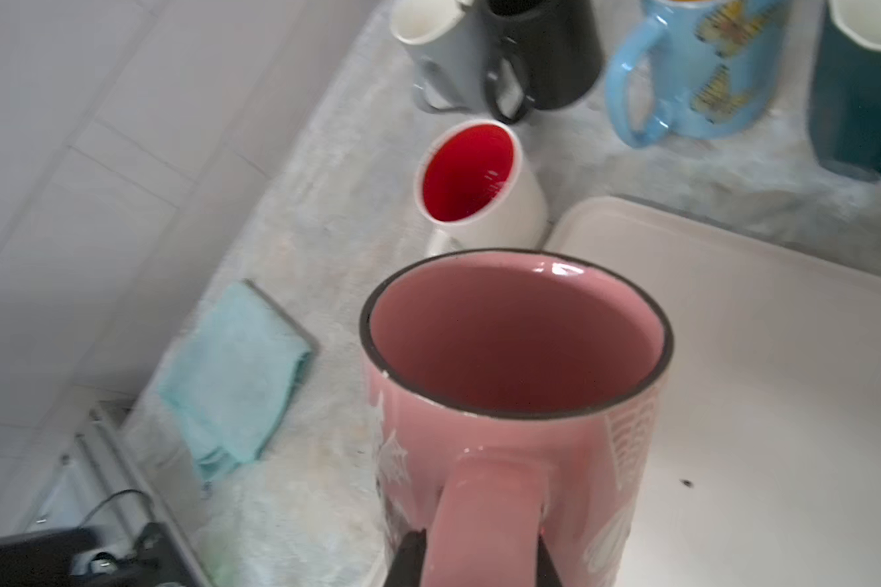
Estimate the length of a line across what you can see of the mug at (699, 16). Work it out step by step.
True span ≈ 8.5 cm
Edge pixels: (642, 5), (782, 32)
Span in pixels = √((782 − 642)² + (32 − 5)²) = 143 px
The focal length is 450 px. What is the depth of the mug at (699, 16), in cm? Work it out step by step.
Distance from the camera = focal length × true span / span in pixels = 450 × 8.5 / 143 = 26.7 cm
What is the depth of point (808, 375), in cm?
26.4
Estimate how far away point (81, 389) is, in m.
0.556
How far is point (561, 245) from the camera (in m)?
0.362
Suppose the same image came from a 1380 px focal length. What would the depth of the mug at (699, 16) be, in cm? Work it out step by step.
Distance from the camera = focal length × true span / span in pixels = 1380 × 8.5 / 143 = 82.0 cm
